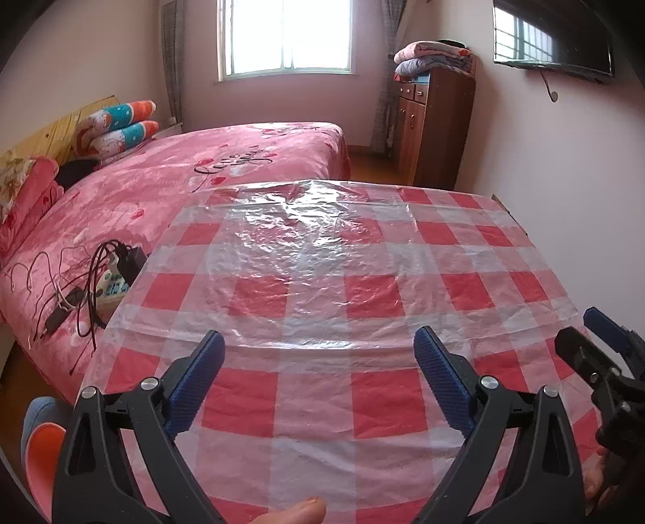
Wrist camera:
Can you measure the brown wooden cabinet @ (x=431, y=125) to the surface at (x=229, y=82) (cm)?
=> That's roughly 209.9 centimeters.
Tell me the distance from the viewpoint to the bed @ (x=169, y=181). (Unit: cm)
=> Roughly 72.6 centimeters from the viewpoint.
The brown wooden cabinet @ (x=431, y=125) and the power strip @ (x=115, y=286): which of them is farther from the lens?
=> Looks like the brown wooden cabinet.
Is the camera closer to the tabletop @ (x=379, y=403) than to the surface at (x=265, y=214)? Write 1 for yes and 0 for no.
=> 1
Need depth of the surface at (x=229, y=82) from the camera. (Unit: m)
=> Maybe 1.969 meters.
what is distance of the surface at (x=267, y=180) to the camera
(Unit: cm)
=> Roughly 64.2 centimeters.
